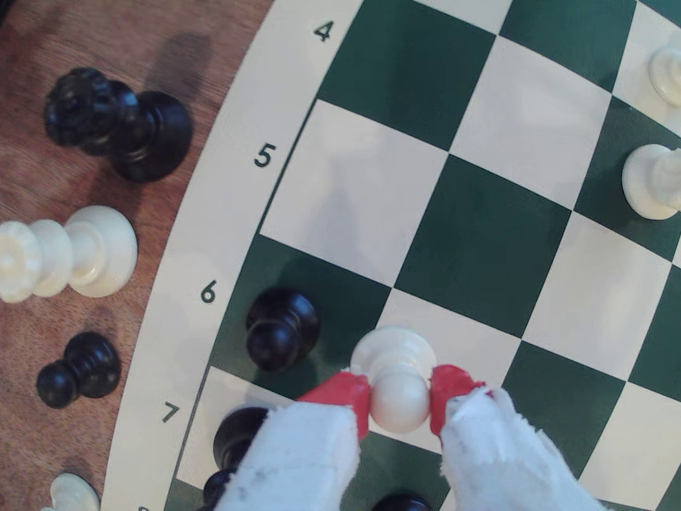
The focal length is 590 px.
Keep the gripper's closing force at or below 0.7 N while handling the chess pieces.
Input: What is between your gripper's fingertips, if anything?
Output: A white chess pawn is between my fingertips.
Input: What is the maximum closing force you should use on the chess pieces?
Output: The maximum closing force is 0.7 N.
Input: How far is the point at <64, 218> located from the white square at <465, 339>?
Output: Approximately 11.6 centimeters
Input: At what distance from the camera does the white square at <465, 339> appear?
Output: Approximately 14.8 centimeters
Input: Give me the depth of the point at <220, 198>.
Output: Approximately 14.7 centimeters
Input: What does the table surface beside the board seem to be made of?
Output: Brown wood
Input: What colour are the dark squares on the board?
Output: The dark squares are green.
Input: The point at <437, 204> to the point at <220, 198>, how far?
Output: Approximately 5.5 centimeters
